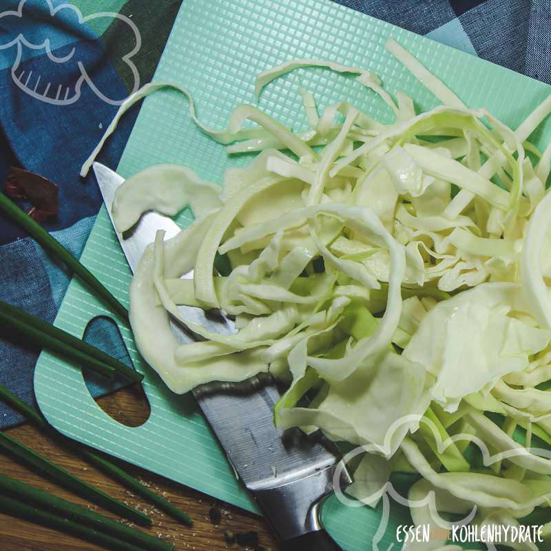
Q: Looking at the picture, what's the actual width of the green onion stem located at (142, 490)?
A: 0.6 cm
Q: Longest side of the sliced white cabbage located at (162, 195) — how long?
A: 5.6 cm
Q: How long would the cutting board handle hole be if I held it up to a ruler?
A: 6.3 cm
